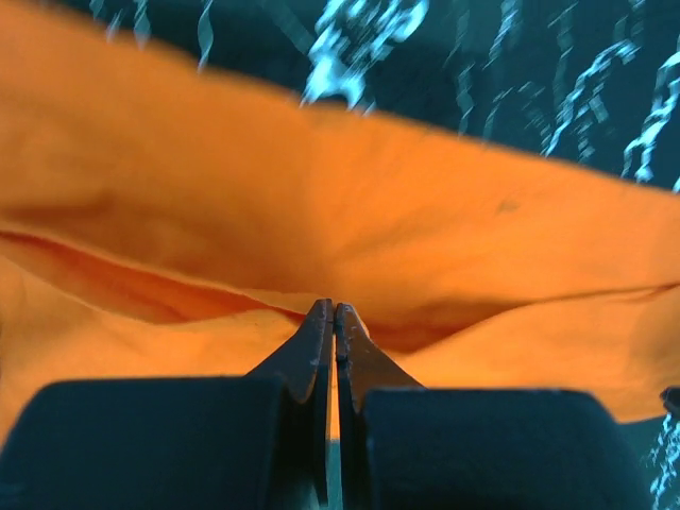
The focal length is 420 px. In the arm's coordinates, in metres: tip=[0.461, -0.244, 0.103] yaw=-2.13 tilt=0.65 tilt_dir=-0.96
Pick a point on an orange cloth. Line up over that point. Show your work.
Orange cloth: at (183, 207)
Going straight down, the gripper lands at: (293, 253)
Error right in the picture ≈ -0.056 m
Error up in the picture ≈ 0.027 m
Picture right, in the arm's axes = (cos(yaw), sin(yaw)) = (cos(-2.13), sin(-2.13)) = (-0.531, -0.848)
Picture up, in the arm's axes = (-sin(yaw), cos(yaw)) = (0.848, -0.531)
Move = error right * picture right + error up * picture up = -0.056 * (-0.531, -0.848) + 0.027 * (0.848, -0.531) = (0.053, 0.033) m
New position = tip + move = (0.461, -0.244) + (0.053, 0.033) = (0.514, -0.211) m
Length of the move = sqrt(0.053^2 + 0.033^2) = 0.062 m
Already lined up (within 0.02 m)? 0.062 >= 0.02, so no
